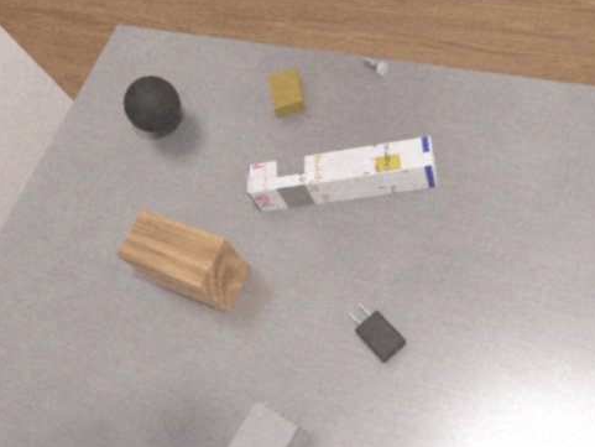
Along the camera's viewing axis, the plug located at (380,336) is 602 millimetres out.
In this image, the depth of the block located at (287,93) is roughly 759 millimetres.
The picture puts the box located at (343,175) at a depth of 658 millimetres.
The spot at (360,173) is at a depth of 653 millimetres.
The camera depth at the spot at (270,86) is 771 millimetres.
